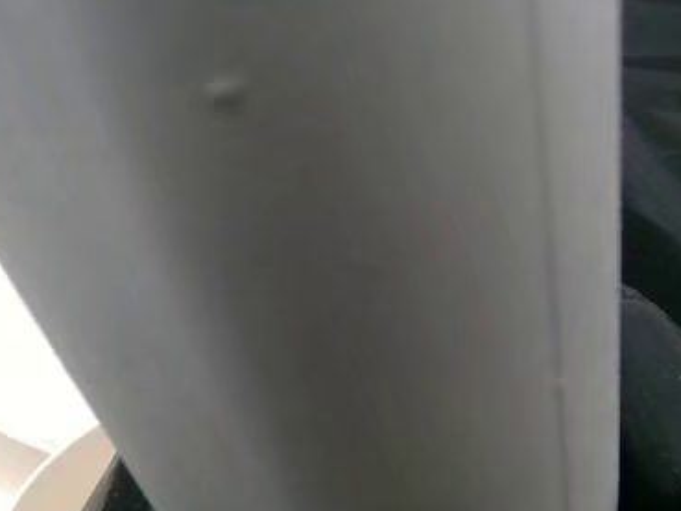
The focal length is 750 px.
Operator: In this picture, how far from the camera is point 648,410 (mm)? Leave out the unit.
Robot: 61
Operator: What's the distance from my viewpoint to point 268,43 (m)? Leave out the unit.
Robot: 0.046
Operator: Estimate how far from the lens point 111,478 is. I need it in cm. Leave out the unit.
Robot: 6.7
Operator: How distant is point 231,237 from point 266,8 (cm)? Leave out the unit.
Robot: 1.6
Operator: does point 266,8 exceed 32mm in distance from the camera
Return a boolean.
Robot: True
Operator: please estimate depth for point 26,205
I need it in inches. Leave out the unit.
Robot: 2.1
